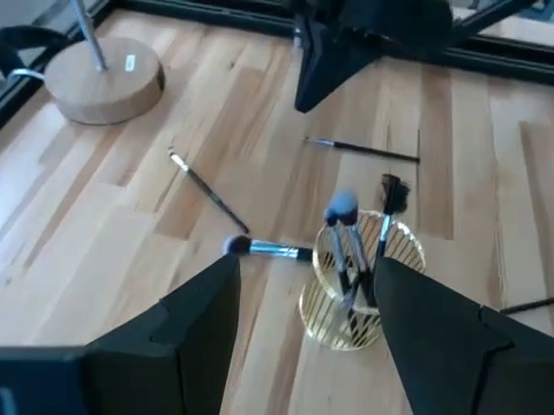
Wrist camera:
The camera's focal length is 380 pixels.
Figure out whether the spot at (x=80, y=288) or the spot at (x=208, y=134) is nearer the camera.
the spot at (x=80, y=288)

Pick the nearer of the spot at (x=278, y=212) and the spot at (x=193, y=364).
the spot at (x=193, y=364)

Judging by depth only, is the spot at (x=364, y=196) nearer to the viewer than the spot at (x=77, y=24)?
yes

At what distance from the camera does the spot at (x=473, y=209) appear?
41.0 cm

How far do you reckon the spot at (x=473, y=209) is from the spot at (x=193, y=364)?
41.8 cm

